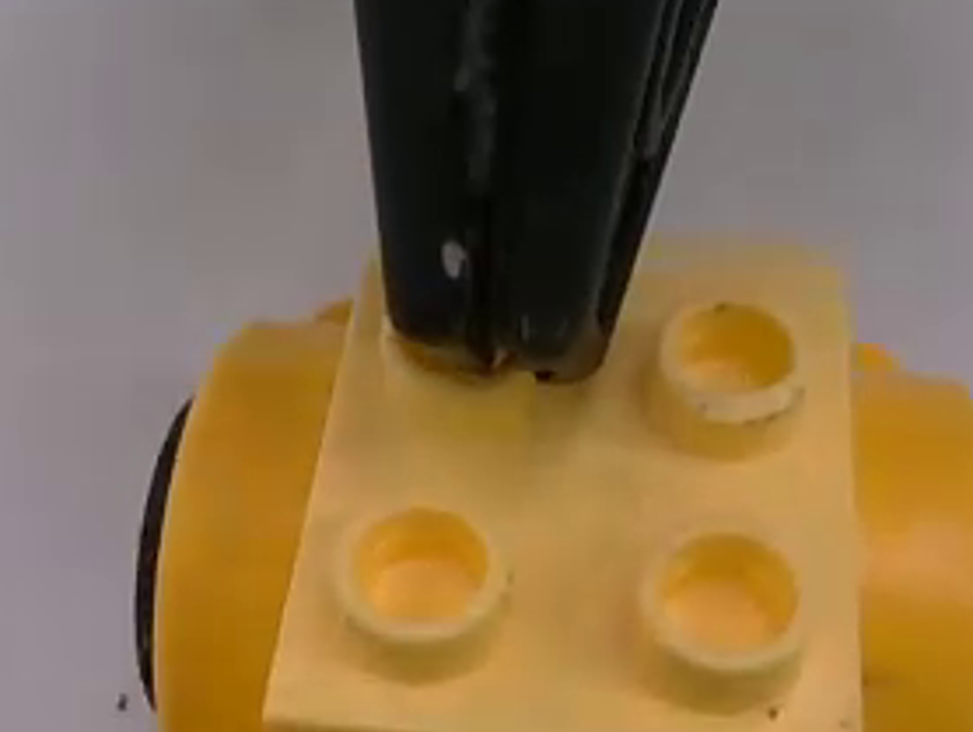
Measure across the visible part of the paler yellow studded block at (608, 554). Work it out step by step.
Actual size: about 3.0 cm
Opposite edges: (302, 535), (858, 570)
Apparent size = sqrt((858 - 302)^2 + (570 - 535)^2) = 557 px
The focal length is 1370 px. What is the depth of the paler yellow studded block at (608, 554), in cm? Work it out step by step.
Depth = focal length * actual size / apparent size = 1370 * 3.0 / 557 = 7.4 cm
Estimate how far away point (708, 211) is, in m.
0.147
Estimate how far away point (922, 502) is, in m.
0.084
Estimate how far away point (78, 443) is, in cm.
13.1
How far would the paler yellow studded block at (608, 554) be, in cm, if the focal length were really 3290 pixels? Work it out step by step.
Depth = focal length * actual size / apparent size = 3290 * 3.0 / 557 = 17.7 cm
